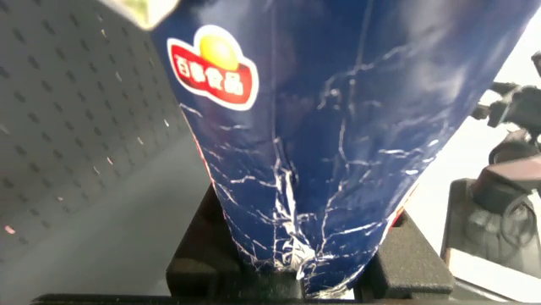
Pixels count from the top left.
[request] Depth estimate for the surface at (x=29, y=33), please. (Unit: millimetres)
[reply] 238
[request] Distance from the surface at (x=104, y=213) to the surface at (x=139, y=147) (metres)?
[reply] 0.099
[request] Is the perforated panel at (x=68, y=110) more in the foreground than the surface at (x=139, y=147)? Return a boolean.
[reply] true
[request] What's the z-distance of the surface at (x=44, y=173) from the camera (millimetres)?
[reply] 298
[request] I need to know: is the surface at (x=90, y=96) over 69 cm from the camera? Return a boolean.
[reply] false
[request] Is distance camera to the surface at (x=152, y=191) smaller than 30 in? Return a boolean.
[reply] true
